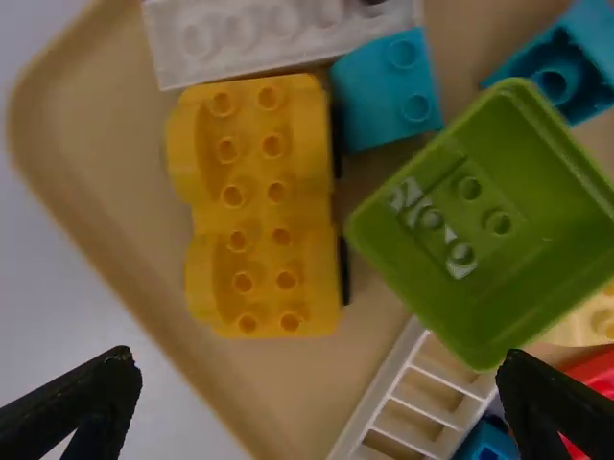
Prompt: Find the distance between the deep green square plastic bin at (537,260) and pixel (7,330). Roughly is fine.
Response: 9 inches.

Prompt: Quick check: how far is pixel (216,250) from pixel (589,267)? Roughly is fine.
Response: 5 inches.

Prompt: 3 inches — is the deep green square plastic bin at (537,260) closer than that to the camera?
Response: No.

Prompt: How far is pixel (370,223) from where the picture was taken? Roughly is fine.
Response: 5 inches.

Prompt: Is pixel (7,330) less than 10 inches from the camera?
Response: Yes.

